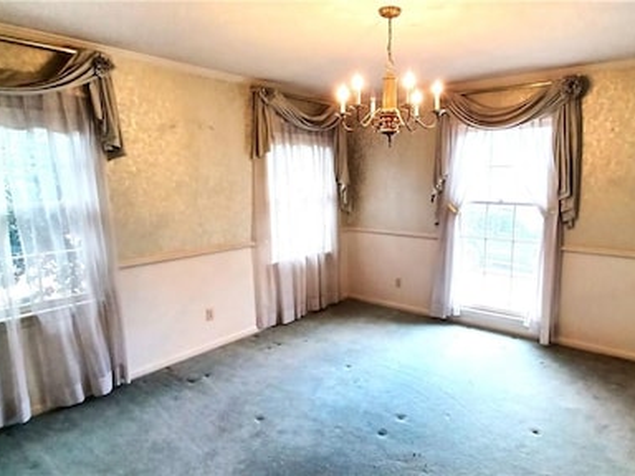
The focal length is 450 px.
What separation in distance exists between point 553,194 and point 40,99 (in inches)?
143

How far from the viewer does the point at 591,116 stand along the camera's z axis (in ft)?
10.7

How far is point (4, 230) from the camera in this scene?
2782 millimetres

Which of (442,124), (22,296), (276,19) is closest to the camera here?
(276,19)

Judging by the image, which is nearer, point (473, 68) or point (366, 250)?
point (473, 68)

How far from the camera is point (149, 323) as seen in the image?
353cm

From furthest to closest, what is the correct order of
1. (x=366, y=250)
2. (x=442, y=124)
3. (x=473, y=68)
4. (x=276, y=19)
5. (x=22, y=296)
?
(x=366, y=250) > (x=442, y=124) > (x=473, y=68) > (x=22, y=296) > (x=276, y=19)

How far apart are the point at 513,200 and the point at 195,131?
2.76 m

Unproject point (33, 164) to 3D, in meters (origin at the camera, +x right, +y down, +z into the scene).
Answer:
(-1.65, -0.43, 2.87)

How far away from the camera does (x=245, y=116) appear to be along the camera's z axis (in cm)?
399

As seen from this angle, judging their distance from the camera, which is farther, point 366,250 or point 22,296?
point 366,250

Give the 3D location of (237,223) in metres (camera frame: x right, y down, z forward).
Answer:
(-0.68, -0.12, 4.05)

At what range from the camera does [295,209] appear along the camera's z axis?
450cm

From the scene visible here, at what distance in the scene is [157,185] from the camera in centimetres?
347

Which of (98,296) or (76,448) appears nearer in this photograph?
(76,448)

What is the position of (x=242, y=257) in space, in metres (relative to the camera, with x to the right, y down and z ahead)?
(-0.65, 0.17, 4.13)

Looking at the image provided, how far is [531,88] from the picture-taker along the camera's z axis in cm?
352

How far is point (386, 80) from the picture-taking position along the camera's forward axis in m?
2.17

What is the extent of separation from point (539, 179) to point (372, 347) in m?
2.03

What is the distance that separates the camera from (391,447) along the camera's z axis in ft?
7.91

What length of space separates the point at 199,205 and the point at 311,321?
1607mm

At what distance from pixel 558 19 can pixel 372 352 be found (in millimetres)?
2703

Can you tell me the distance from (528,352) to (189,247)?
290 cm
